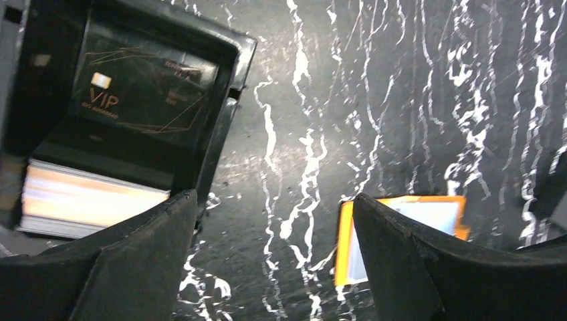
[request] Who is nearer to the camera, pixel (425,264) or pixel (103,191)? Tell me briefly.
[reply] Closer: pixel (425,264)
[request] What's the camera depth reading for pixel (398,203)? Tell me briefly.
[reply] Depth: 33.0 cm.
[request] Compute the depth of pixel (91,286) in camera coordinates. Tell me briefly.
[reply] It's about 6.7 cm away.
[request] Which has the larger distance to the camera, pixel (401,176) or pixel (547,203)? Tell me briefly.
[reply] It would be pixel (547,203).
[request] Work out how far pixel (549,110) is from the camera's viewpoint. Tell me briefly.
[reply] Looks like 37.5 cm.
